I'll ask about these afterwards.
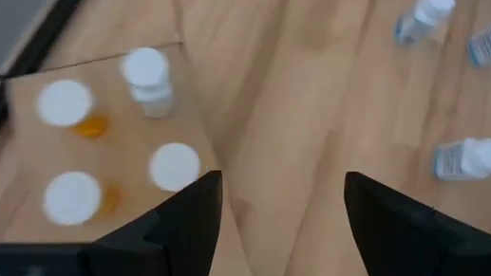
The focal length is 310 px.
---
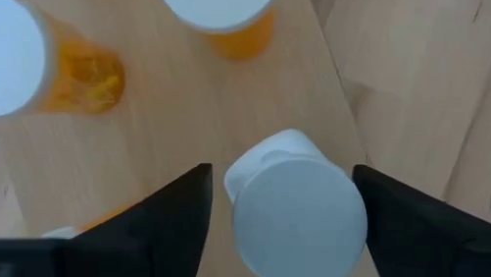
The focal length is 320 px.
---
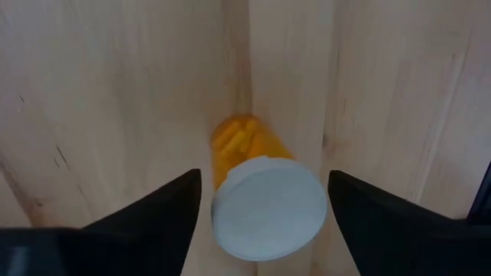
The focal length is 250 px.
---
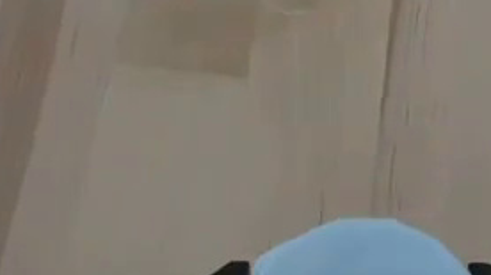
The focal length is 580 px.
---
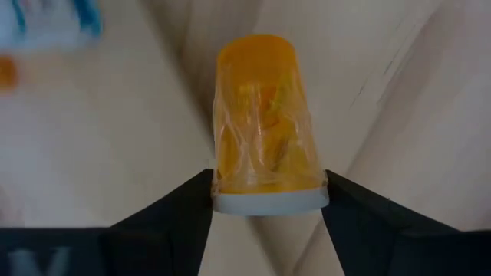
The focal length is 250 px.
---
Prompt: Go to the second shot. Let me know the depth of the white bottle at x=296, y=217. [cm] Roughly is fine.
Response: Close to 9 cm.

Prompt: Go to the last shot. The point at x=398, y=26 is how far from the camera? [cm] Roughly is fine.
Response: Estimated at 17 cm.

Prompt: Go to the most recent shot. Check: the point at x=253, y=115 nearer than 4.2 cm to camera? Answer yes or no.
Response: no

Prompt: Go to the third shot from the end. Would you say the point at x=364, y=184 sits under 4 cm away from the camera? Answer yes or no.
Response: no

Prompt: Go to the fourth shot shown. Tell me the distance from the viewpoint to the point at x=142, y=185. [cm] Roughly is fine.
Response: I'd say 19 cm.

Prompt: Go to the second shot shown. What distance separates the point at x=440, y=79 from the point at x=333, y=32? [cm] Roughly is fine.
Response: Approximately 8 cm.

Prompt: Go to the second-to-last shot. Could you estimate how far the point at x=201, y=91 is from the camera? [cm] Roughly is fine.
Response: About 20 cm from the camera.

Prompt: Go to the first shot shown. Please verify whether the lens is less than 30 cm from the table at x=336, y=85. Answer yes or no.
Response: no

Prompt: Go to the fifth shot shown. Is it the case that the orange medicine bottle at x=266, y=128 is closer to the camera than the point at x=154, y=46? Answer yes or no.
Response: yes

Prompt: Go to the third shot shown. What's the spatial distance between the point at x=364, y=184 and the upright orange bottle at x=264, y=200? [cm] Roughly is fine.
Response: Around 4 cm, point to point.

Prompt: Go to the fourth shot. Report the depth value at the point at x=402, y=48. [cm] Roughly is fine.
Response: The point at x=402, y=48 sits about 20 cm away.

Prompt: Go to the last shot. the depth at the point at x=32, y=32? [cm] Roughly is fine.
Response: Maybe 11 cm.

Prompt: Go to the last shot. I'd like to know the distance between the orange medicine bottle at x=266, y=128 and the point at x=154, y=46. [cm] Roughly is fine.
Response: roughly 10 cm

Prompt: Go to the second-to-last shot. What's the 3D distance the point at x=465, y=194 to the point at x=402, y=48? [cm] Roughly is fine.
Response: Looks like 6 cm.

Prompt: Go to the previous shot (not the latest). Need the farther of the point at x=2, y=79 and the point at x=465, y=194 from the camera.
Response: The point at x=2, y=79 is further.

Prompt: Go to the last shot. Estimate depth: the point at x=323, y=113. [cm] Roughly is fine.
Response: About 20 cm from the camera.

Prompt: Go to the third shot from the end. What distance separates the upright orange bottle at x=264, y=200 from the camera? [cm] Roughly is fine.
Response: Roughly 9 cm.

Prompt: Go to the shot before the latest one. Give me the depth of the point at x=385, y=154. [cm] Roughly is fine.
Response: I'd say 18 cm.

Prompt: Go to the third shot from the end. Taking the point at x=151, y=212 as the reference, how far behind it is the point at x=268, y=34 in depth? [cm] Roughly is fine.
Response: 6 cm.

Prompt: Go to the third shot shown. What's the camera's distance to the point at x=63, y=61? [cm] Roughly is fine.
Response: Approximately 12 cm.

